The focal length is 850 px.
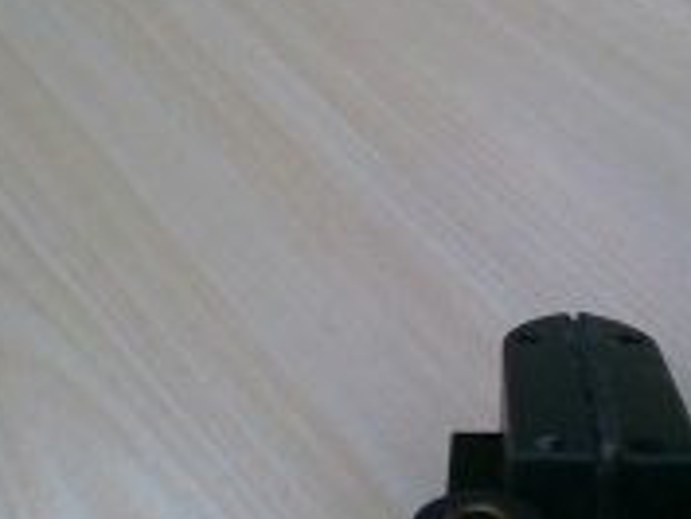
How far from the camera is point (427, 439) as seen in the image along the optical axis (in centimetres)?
13.5

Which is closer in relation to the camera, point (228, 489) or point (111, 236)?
point (228, 489)

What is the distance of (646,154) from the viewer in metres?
0.150

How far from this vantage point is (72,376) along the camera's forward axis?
162mm

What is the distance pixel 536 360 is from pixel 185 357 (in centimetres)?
8.3

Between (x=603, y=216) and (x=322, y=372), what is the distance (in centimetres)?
5.6

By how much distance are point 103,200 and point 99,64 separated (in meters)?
0.040

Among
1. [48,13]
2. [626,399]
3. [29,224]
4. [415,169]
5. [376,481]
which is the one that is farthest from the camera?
[48,13]

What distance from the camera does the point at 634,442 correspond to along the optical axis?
72 millimetres

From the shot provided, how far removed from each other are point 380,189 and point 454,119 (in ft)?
0.068

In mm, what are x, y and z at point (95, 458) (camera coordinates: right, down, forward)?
(-42, 34, 151)

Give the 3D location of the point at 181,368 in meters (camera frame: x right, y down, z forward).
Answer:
(-0.028, 0.020, 0.156)

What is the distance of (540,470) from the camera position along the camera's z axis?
7.2 cm

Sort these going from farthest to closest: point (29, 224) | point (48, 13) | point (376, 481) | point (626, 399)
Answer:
1. point (48, 13)
2. point (29, 224)
3. point (376, 481)
4. point (626, 399)

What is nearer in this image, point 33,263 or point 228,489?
point 228,489

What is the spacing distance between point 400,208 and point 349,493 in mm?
54

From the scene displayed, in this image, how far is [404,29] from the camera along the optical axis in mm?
184

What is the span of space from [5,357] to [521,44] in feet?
0.381

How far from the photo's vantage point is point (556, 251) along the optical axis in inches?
5.73

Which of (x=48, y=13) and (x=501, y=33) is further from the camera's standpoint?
(x=48, y=13)

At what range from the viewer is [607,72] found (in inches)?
6.42

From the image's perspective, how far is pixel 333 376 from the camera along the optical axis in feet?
0.478

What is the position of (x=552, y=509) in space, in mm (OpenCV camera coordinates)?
(18, 22, 72)
